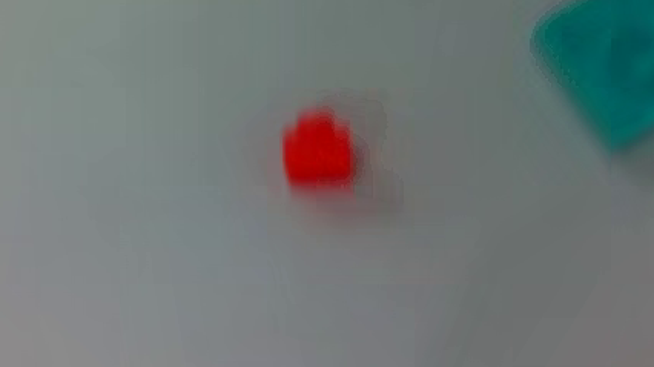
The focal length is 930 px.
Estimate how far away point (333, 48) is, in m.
0.244
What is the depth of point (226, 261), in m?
0.233
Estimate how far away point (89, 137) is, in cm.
24.7
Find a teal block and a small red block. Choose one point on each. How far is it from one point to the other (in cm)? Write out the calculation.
Teal block: at (625, 48), depth ≈ 22.5 cm
Small red block: at (318, 151), depth ≈ 22.7 cm
Difference in the image plane ≈ 7.7 cm
Depth difference = 22.7 - 22.5 = 0.2 cm
Distance = √(difference in the image plane² + depth difference²) = √(7.7² + 0.2²) = 7.7 cm
